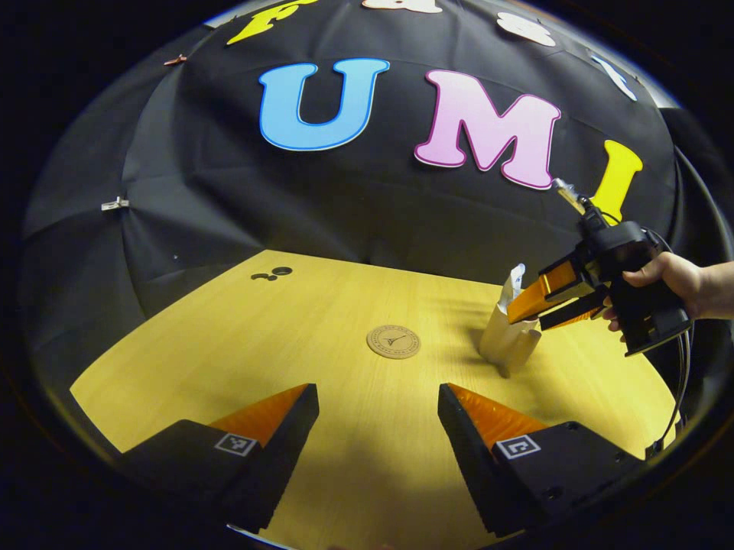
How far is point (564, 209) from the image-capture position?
18.66 inches

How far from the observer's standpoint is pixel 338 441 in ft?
0.652

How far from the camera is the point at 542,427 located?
71mm

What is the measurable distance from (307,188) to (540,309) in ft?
1.845

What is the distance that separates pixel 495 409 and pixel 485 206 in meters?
0.546

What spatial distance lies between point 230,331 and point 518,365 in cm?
44.9

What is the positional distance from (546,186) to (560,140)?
0.159 metres

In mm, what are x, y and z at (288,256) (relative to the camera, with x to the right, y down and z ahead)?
(-230, -63, 689)

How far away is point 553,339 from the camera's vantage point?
1.198 feet

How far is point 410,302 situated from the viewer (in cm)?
51.9

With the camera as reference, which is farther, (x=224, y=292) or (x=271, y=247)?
(x=271, y=247)

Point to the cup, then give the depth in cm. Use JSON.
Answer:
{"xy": [505, 344], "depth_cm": 31.1}

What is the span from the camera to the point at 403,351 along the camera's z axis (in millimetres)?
363

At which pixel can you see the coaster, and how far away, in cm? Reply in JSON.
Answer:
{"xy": [393, 341], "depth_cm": 38.4}

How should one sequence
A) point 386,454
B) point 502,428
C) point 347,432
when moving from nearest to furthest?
point 502,428 → point 386,454 → point 347,432

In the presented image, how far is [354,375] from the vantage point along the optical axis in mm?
305

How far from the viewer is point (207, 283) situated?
47.4 centimetres

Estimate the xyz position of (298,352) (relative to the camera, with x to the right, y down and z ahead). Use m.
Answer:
(-0.102, 0.128, 0.333)

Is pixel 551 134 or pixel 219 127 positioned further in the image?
pixel 219 127
